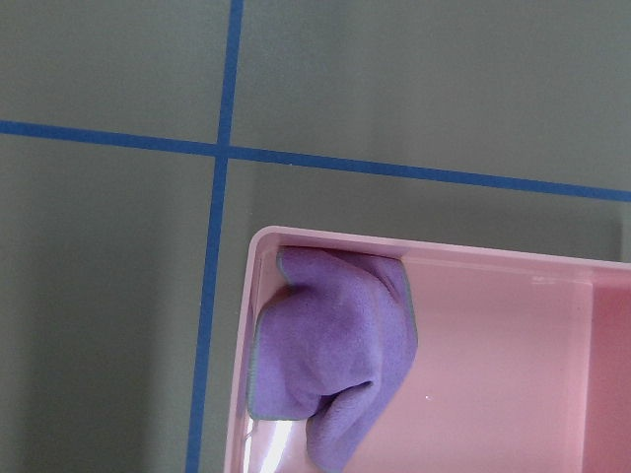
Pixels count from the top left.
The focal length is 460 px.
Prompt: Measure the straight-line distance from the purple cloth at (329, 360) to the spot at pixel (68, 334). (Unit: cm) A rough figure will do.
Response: 20 cm.

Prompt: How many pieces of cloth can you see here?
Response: Just one.

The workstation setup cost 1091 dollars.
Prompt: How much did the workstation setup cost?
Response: 1091 dollars.

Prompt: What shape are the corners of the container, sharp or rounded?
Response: The corner in clear view is rounded.

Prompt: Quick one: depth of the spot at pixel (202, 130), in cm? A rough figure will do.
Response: 37 cm.

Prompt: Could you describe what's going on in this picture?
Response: A crumpled purple cloth lies in the corner of a pink tray. The tray rests on a grey surface crossed by blue lines.

